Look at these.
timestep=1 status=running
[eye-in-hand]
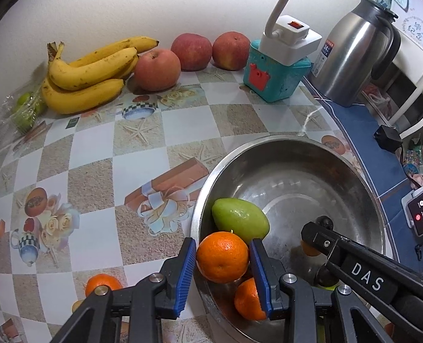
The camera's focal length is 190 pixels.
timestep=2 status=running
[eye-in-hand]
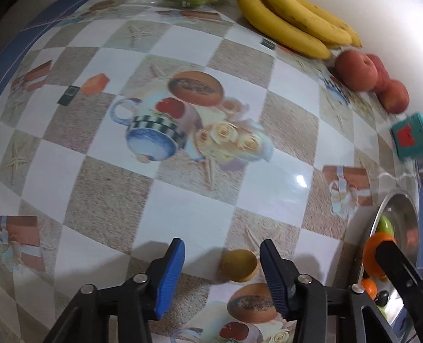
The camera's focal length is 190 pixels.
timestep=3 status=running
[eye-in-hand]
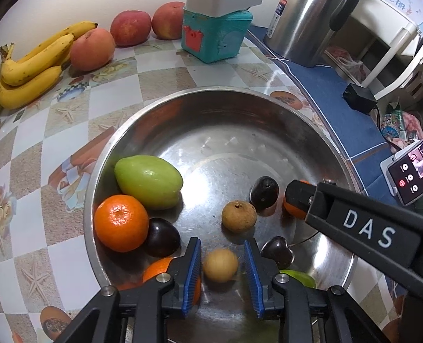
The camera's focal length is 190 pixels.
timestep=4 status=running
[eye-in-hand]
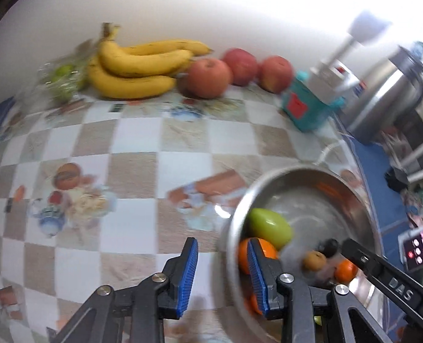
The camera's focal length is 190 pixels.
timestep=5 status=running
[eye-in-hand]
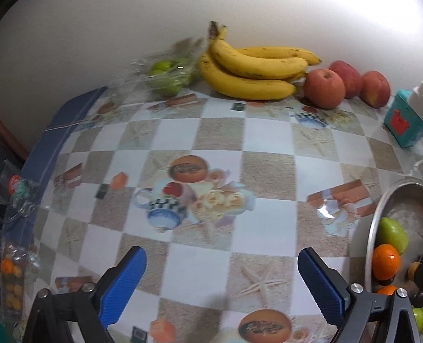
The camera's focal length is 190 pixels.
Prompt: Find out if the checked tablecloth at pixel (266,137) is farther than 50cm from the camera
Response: no

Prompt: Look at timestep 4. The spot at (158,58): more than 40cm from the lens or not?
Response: no

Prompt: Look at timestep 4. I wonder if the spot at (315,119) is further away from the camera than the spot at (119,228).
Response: yes

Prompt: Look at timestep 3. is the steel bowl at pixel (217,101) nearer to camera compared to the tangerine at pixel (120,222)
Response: no

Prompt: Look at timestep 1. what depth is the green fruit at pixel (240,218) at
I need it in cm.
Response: 15.1cm

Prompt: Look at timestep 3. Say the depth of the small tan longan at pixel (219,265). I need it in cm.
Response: 11.0cm

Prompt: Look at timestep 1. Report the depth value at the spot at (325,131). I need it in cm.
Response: 26.9cm

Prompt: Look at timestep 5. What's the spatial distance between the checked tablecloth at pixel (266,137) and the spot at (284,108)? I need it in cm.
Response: 7.6cm

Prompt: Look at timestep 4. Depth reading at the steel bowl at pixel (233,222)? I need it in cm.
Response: 17.4cm

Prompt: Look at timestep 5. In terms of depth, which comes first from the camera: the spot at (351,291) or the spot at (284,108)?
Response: the spot at (351,291)

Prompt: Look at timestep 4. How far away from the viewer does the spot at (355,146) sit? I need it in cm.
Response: 32.9cm

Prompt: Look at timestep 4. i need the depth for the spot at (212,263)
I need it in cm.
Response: 18.1cm

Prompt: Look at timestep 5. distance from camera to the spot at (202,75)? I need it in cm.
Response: 30.1cm

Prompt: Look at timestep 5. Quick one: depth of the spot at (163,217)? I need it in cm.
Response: 20.9cm

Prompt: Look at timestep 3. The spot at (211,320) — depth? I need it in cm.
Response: 11.0cm

